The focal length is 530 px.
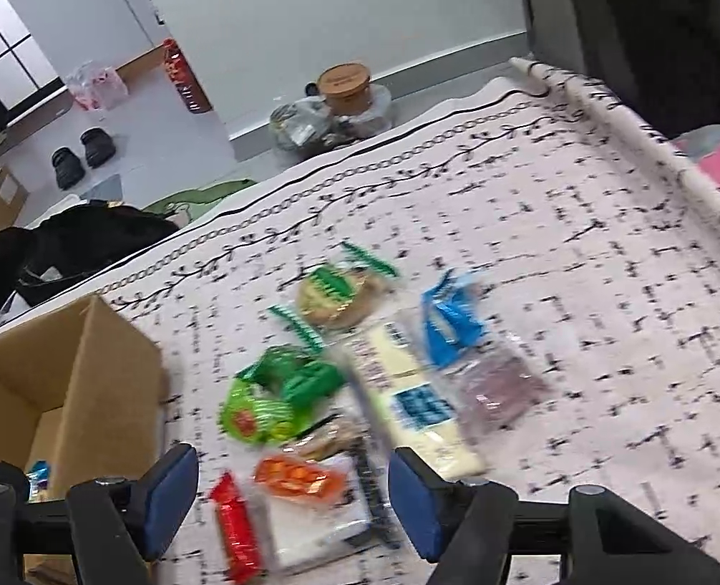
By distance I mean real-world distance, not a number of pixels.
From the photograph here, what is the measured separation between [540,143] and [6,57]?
10.275ft

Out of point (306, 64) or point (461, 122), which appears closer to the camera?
point (461, 122)

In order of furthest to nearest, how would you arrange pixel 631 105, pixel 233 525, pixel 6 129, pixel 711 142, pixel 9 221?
1. pixel 6 129
2. pixel 9 221
3. pixel 631 105
4. pixel 711 142
5. pixel 233 525

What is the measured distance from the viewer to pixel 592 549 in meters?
0.068

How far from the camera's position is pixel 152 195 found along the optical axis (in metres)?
1.467

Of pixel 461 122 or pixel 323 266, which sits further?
pixel 461 122

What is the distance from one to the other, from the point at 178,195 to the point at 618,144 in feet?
4.153

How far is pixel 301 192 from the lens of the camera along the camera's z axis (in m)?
0.465

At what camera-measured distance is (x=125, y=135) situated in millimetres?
1821

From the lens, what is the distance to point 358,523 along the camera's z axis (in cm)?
24.8

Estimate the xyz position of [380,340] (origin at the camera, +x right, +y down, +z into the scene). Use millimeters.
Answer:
(13, 29, 324)

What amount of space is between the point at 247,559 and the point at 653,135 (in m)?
0.365

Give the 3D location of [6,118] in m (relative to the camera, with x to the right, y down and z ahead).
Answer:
(-2.085, -1.101, 2.581)

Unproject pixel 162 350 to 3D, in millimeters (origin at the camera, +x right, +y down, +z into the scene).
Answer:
(-160, 46, 410)

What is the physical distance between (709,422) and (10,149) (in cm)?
306.8

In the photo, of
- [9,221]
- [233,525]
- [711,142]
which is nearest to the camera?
[233,525]

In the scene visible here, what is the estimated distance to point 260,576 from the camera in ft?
0.854

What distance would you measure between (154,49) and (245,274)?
2.255 meters

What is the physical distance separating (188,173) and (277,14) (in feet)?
1.767

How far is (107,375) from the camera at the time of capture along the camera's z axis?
30.9cm

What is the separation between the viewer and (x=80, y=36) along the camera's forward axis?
2025 millimetres

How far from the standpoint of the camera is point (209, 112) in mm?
1680

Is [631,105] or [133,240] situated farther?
[133,240]
